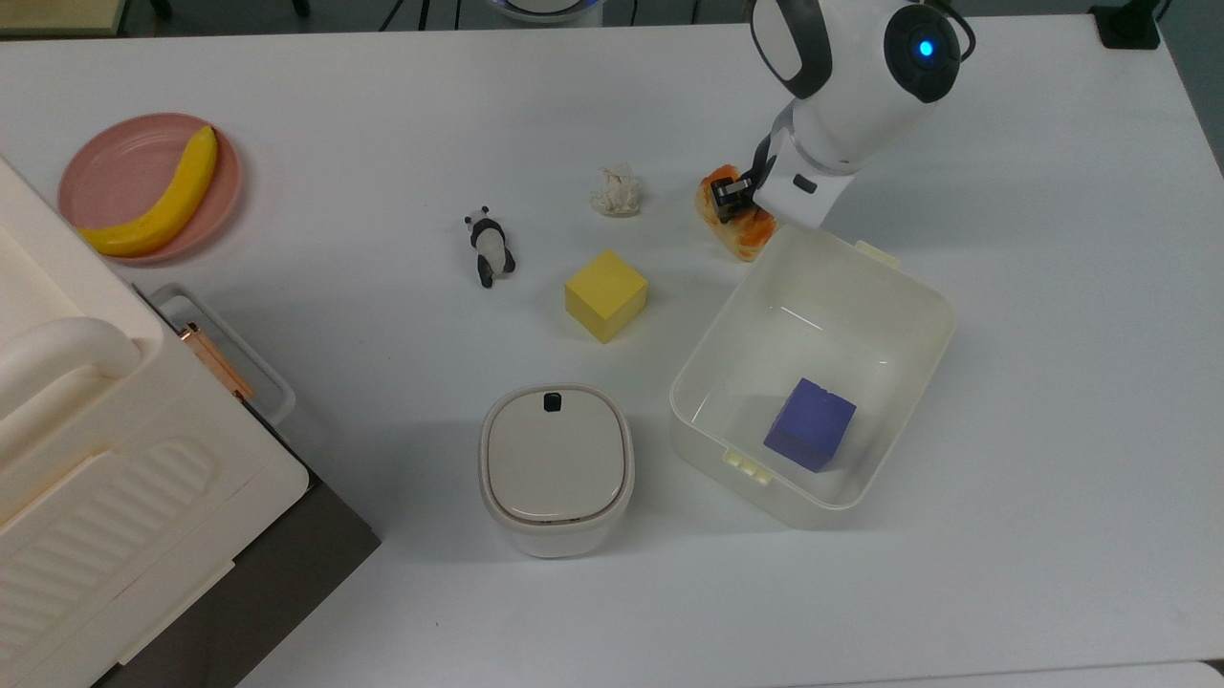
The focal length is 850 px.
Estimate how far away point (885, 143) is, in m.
0.693
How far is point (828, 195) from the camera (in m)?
0.752
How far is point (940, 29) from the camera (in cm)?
63.1
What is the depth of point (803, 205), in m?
0.750
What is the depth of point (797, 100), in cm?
74.4
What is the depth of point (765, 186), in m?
0.748
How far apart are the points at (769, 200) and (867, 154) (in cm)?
9.0
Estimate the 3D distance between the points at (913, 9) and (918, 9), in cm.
0.4
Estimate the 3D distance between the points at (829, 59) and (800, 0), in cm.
5.0
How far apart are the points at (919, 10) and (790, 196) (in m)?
0.181
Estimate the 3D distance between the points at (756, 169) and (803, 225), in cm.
10.3
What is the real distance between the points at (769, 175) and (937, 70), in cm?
16.6
